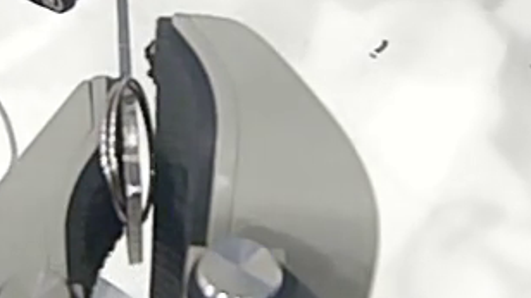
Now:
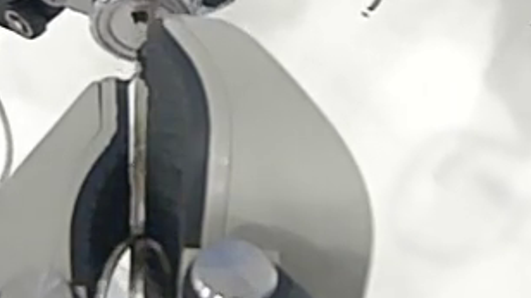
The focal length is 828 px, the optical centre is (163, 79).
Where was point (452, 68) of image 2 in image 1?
[454, 107]
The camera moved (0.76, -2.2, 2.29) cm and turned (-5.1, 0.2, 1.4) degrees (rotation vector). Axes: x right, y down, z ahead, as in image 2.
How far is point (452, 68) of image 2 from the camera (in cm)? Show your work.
Match in image 1: (454, 107)
Lens distortion: small
Without the rotation = (454, 107) rotated by (5.1, -0.2, -1.4) degrees = (451, 26)
Parallax in y = 26 − 68 = -42 px
Pixels from centre = 26 − 79 = -53 px
Depth = (focal length × move down − pixels from centre × move ahead) ÷ parallax = (828 × (-2.2) − (-53) × 2.29) ÷ (-42) = (-1821.6 − (-121.37)) ÷ (-42) = -1700.23 ÷ (-42) = 40.5 cm
